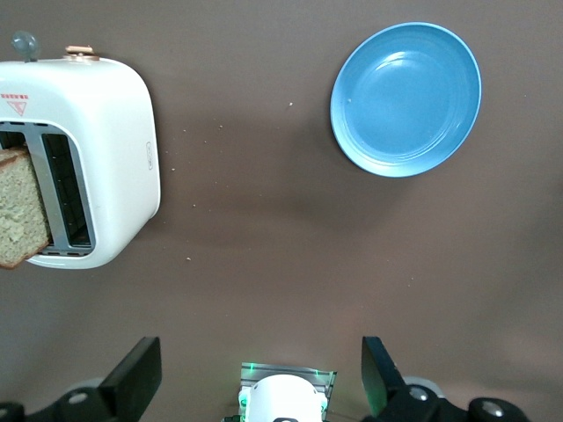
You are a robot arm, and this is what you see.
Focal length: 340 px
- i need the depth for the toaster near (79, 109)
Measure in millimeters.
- 319 mm
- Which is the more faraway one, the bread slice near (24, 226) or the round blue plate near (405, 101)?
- The round blue plate
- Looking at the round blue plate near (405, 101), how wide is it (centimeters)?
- 19.4 cm
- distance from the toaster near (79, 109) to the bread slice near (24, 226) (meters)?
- 0.136 m
